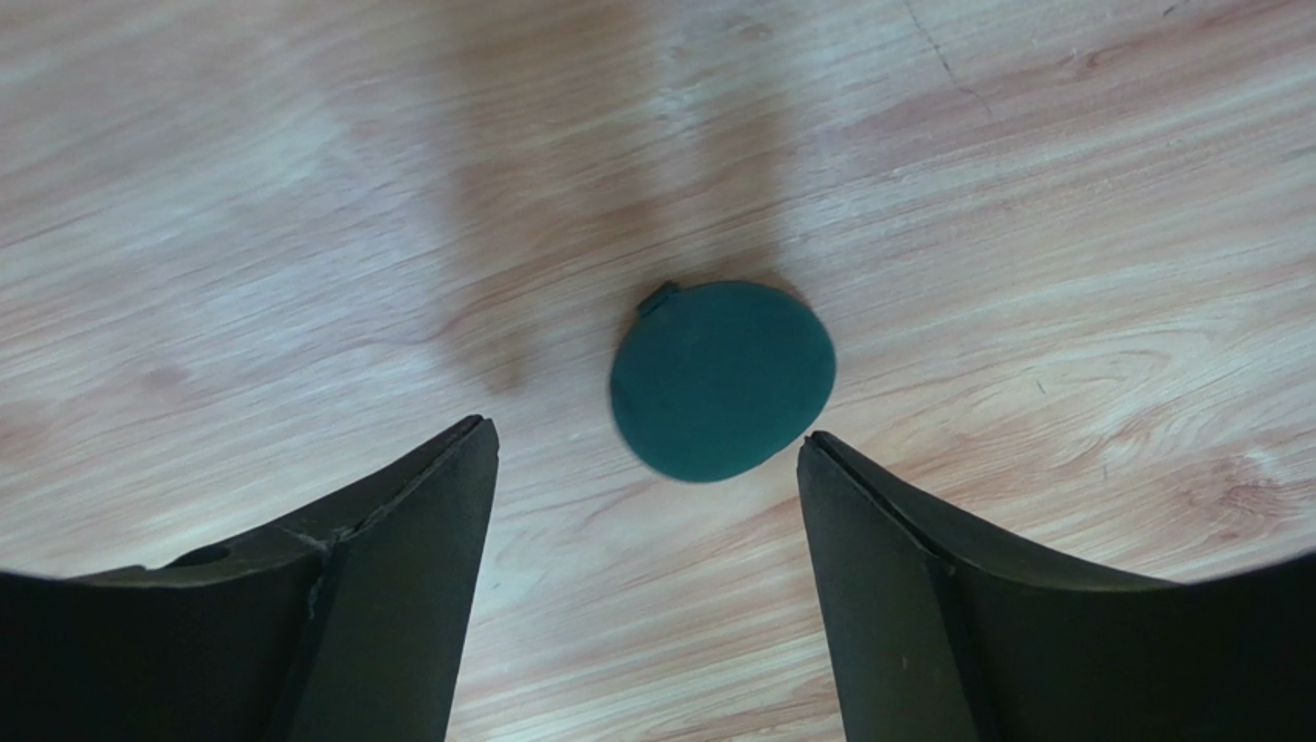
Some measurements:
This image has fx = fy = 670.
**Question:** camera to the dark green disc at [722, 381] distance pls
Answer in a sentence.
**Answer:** From the lens, the dark green disc at [722, 381] is about 15.2 cm away.

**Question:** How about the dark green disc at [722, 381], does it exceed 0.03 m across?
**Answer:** Yep

